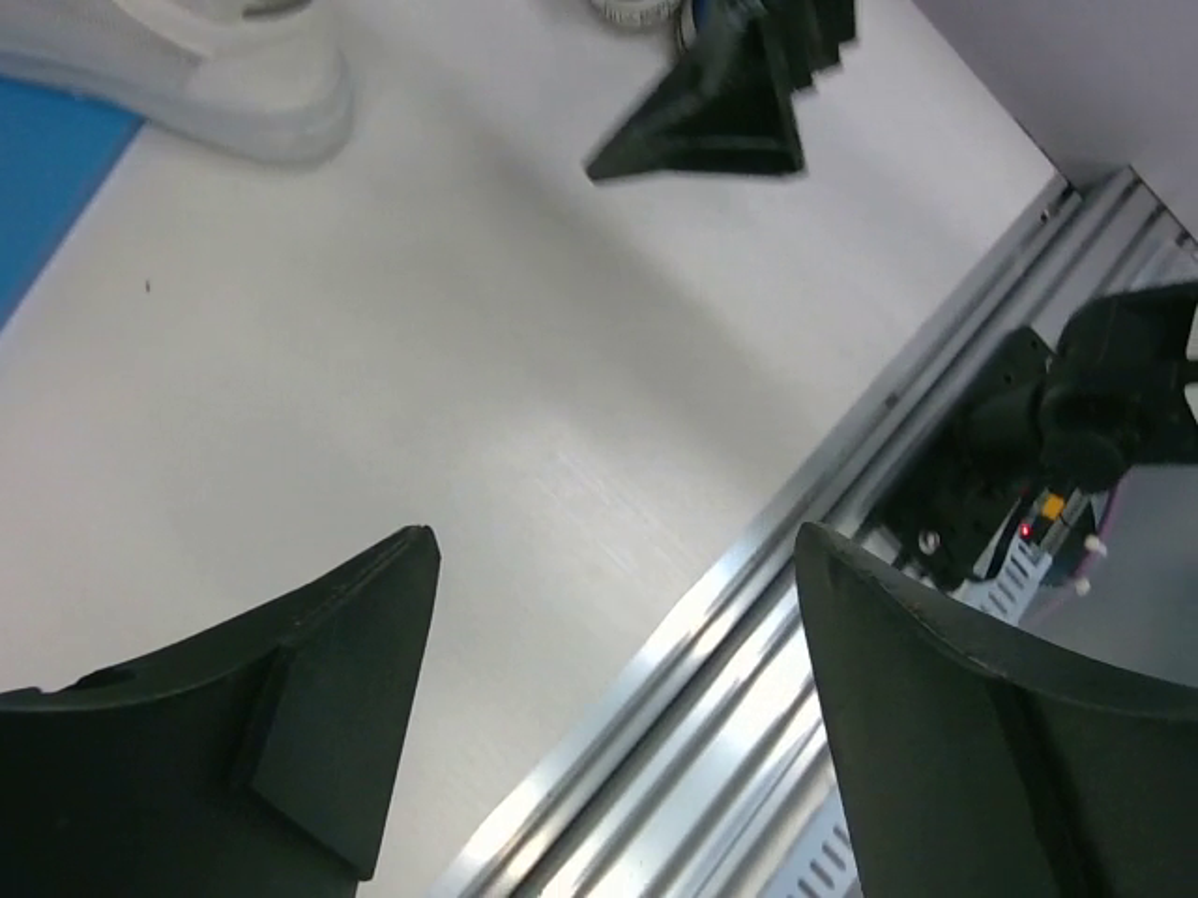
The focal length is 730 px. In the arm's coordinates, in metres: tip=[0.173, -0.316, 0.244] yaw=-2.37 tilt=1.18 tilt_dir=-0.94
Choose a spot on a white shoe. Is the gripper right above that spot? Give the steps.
White shoe: pixel (248, 75)
Going straight down, the gripper lands at: (473, 613)
Offset right in the image ~ -0.122 m
Offset up in the image ~ 0.232 m
Image right, in the arm's axes = (cos(yaw), sin(yaw)) = (cos(-2.37), sin(-2.37)) = (-0.717, -0.697)
Image up, in the arm's axes = (-sin(yaw), cos(yaw)) = (0.697, -0.717)
Move = offset right * image right + offset up * image up = -0.122 * (-0.717, -0.697) + 0.232 * (0.697, -0.717) = (0.249, -0.081) m
Goal = tip + move = (0.173, -0.316) + (0.249, -0.081) = (0.422, -0.397) m
Length of the move = sqrt(0.249**2 + (-0.081)**2) = 0.262 m
Lined up (within 0.02 m)? 0.262 >= 0.02, so no
